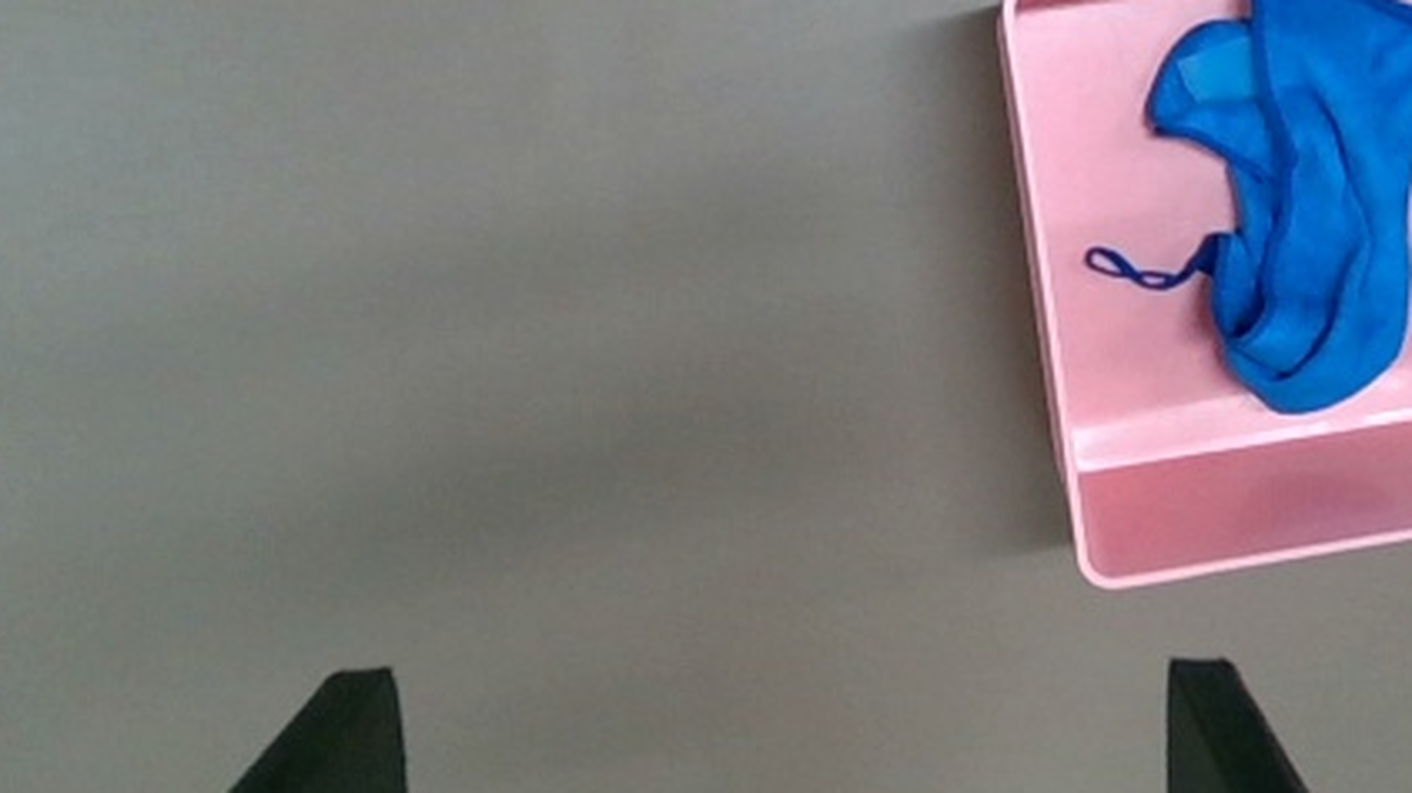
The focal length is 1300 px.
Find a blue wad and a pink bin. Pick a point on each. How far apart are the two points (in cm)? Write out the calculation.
Blue wad: at (1316, 195), depth ~ 55.9 cm
Pink bin: at (1400, 513), depth ~ 53.0 cm
Gap across the image ~ 13.4 cm
Depth gap = 55.9 - 53.0 = 2.9 cm
Distance = sqrt(gap across the image**2 + depth gap**2) = sqrt(13.4**2 + 2.9**2) = 13.7 cm
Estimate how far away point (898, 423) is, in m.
0.597
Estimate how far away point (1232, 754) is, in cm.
12.5
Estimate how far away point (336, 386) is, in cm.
58.8
